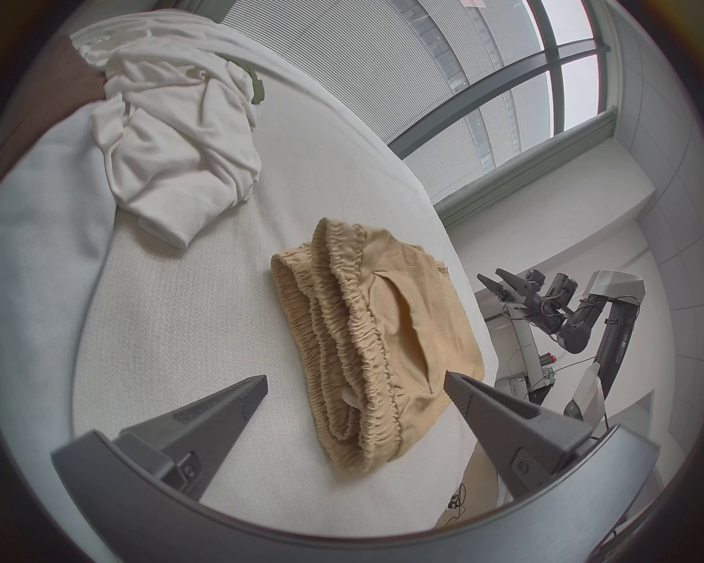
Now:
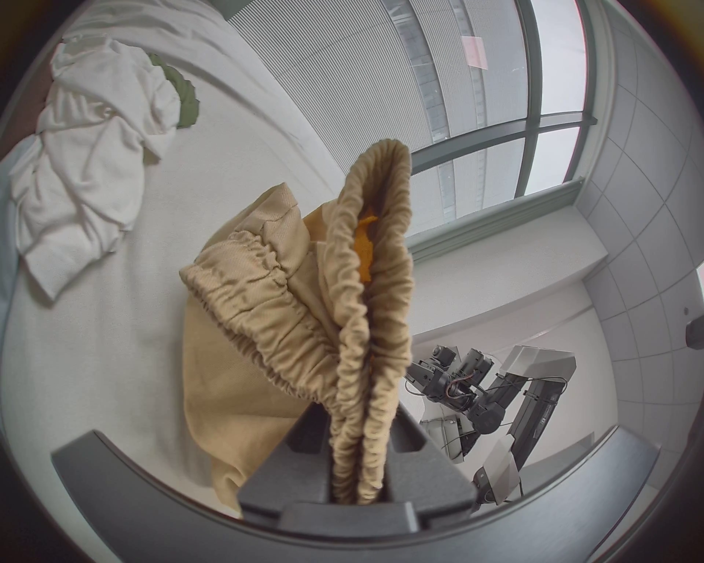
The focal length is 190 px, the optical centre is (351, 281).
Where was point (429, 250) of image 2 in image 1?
[479, 202]
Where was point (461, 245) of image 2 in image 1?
[507, 193]
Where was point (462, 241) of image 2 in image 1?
[508, 189]
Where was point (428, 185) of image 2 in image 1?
[460, 136]
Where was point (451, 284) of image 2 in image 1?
[504, 236]
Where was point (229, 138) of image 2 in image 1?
[293, 113]
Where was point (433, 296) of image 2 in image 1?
[488, 251]
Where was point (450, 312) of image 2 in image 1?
[508, 265]
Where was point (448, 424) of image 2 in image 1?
[517, 383]
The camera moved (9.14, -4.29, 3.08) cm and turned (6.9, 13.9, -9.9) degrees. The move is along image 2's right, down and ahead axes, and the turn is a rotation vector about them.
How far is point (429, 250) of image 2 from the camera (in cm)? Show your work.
In image 1: (479, 202)
Lens distortion: too large to triangulate
Depth ≈ 189.2 cm
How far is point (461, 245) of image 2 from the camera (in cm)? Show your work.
In image 1: (507, 193)
Lens distortion: too large to triangulate
Depth ≈ 186.7 cm
